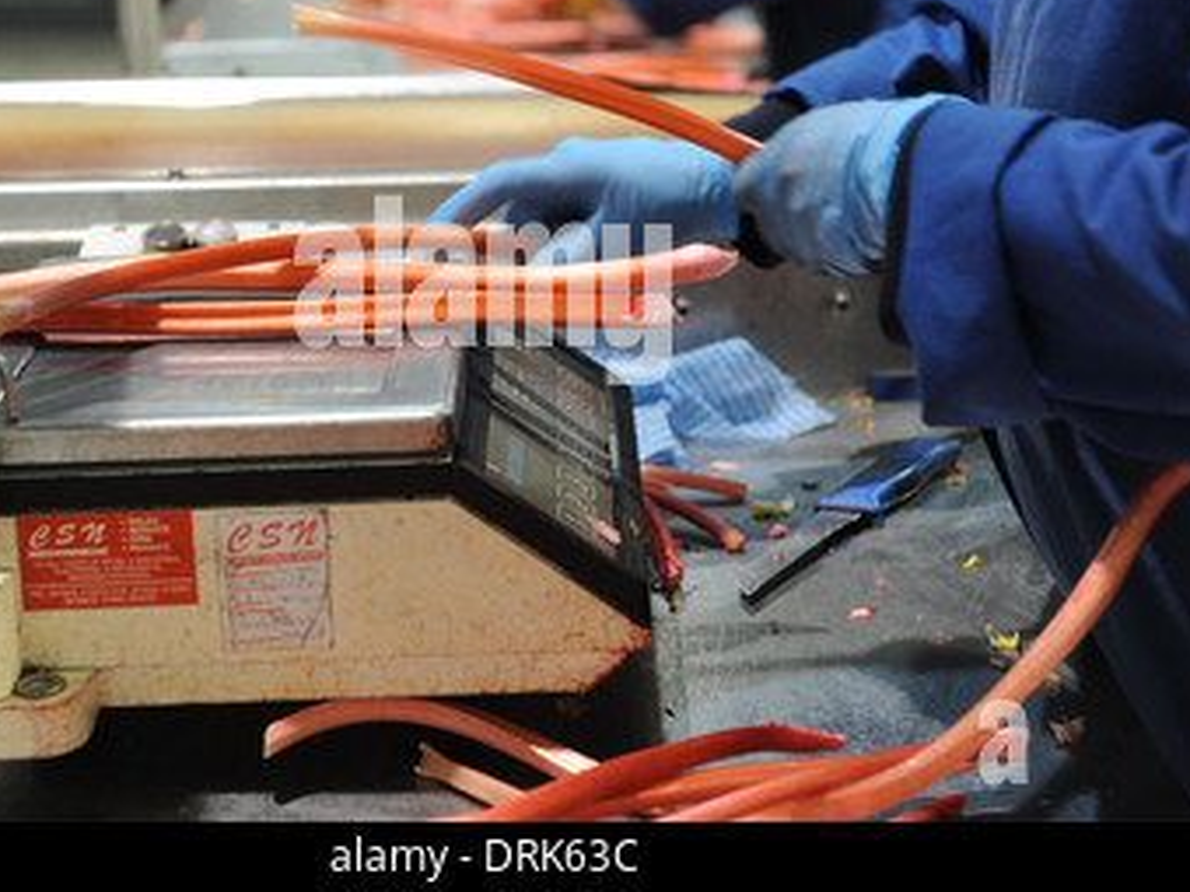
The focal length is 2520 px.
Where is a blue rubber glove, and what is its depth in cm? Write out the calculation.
Location: (607, 197)
Edges: (439, 208), (736, 197)
Apparent size = sqrt((736 - 439)^2 + (208 - 197)^2) = 297 px
Actual size ≈ 16.6 cm
Depth = focal length * actual size / apparent size = 2520 * 16.6 / 297 = 140.8 cm
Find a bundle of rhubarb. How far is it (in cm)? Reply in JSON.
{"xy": [726, 753], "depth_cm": 128.9}
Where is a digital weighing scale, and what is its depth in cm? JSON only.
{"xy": [288, 529], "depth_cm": 126.1}
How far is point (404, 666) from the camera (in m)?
1.29
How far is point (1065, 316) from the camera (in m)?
1.17
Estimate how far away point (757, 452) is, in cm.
164.5
